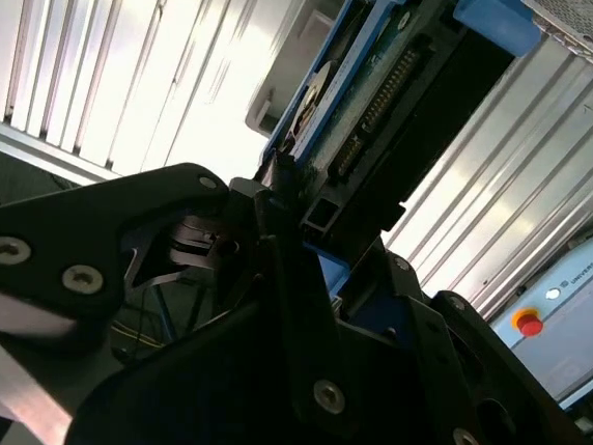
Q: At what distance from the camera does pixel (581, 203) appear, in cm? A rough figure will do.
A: The depth is 52 centimeters.
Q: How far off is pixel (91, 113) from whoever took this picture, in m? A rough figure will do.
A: Around 0.46 meters.
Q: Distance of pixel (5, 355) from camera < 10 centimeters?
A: Yep
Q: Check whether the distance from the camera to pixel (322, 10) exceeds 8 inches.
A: Yep
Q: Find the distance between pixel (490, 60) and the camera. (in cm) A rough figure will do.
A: Around 10 centimeters.
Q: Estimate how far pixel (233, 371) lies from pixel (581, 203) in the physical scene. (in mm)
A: Roughly 581 millimeters.
